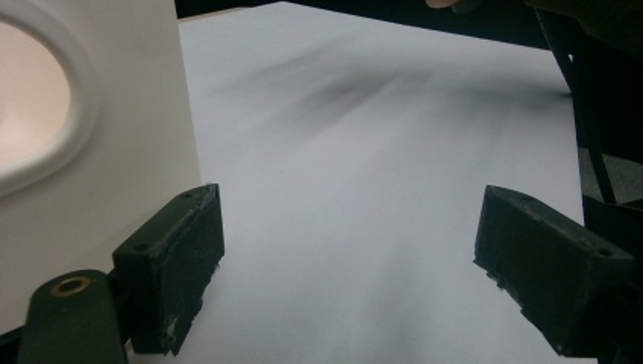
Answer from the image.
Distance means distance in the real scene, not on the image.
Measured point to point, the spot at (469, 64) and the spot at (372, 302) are 15 inches apart.
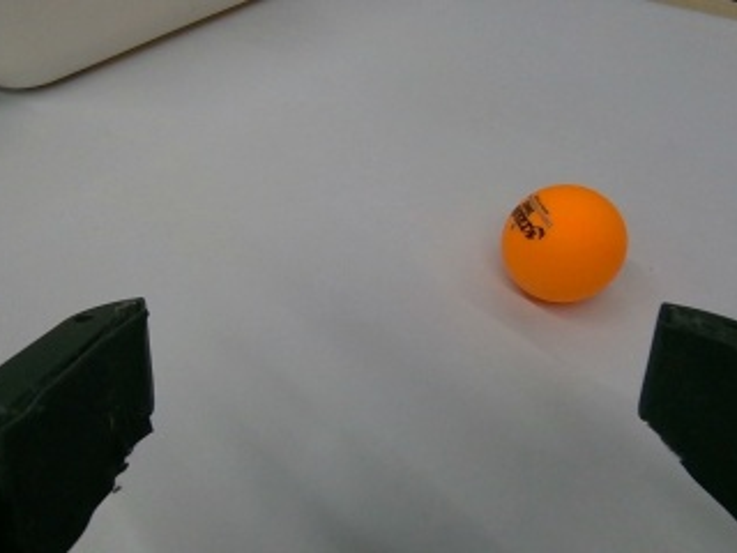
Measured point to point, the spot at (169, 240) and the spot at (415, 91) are 6 inches apart.
